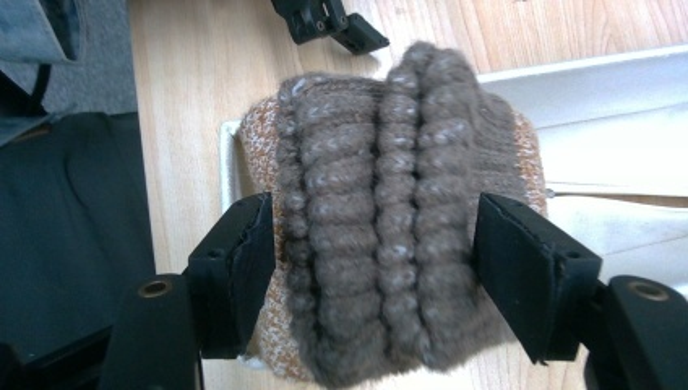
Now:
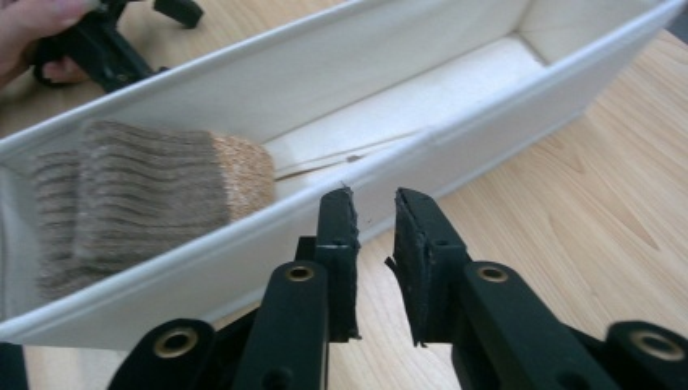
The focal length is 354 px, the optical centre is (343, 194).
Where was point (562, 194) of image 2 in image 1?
out of view
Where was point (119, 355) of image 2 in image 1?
hidden
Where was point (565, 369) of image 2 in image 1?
on the gripper
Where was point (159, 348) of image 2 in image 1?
on the gripper
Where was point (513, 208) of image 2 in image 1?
hidden
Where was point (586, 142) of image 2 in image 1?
out of view
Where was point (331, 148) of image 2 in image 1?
hidden
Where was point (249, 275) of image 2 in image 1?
hidden
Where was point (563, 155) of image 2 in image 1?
out of view
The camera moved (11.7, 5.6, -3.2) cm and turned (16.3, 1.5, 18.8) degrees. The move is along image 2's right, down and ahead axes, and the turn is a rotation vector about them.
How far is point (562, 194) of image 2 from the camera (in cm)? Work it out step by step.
In image 1: out of view, so can't triangulate
Estimated depth ≈ 27.0 cm
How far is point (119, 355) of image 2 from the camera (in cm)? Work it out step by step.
In image 1: hidden, so can't triangulate
Estimated depth ≈ 22.4 cm
